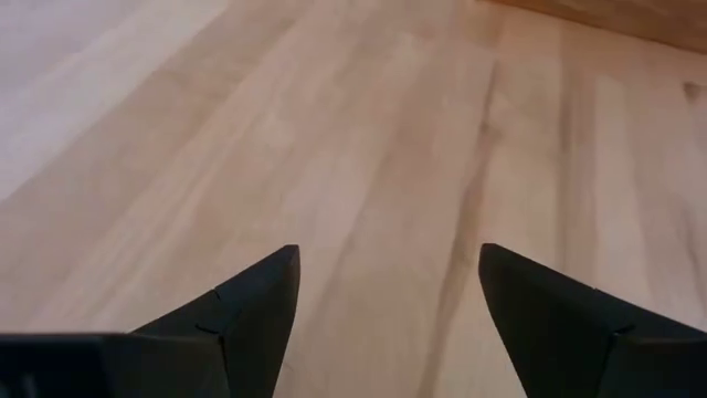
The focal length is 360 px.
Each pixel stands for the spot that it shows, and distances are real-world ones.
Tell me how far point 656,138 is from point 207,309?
285 millimetres

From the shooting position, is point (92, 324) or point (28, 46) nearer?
point (92, 324)

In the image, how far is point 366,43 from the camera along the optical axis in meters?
0.25

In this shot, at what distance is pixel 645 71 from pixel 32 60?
41.5cm

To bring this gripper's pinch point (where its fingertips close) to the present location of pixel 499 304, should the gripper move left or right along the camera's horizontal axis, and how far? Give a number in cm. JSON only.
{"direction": "right", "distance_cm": 2.7}

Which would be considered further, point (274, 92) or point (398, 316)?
point (274, 92)

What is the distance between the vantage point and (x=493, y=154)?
0.673ft

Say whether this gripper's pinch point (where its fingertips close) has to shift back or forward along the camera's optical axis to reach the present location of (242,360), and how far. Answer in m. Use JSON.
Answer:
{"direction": "back", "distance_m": 0.042}

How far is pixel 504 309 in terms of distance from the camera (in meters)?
0.09

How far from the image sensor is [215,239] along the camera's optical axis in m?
0.16

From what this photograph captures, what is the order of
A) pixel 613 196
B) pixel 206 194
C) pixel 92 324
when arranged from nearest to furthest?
pixel 92 324
pixel 206 194
pixel 613 196

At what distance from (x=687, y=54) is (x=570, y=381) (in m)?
0.37

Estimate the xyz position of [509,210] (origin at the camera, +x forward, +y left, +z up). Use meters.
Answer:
(0.185, -0.079, -0.004)

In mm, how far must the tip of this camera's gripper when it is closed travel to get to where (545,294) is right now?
47

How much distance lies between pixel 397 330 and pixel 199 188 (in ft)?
0.36

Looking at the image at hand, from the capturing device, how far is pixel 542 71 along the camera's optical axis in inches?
10.15

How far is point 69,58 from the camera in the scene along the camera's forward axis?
20.5 cm

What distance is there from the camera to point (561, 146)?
0.22 m

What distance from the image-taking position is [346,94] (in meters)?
0.22

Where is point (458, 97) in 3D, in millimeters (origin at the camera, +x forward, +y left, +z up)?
(229, -65, 67)

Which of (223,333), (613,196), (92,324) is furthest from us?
(613,196)

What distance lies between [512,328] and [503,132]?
15.8cm

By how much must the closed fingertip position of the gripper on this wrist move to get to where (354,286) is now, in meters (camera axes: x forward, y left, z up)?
(0.043, 0.011, -0.017)

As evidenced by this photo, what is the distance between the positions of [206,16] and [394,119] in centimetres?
15.2

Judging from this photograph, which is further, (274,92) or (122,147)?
(274,92)

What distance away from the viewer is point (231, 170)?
177 mm

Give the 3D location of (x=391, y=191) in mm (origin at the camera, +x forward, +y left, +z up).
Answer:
(182, -18, 6)
